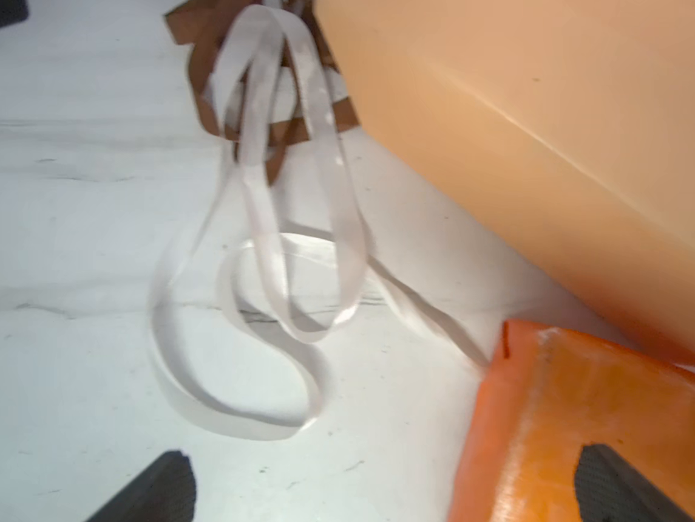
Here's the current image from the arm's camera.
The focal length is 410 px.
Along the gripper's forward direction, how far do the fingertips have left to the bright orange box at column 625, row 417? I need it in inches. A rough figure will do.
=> 2 in
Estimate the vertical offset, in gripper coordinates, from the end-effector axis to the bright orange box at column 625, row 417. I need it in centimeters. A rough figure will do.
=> down: 5 cm
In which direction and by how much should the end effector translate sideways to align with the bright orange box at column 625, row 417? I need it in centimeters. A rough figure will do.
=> right: 10 cm
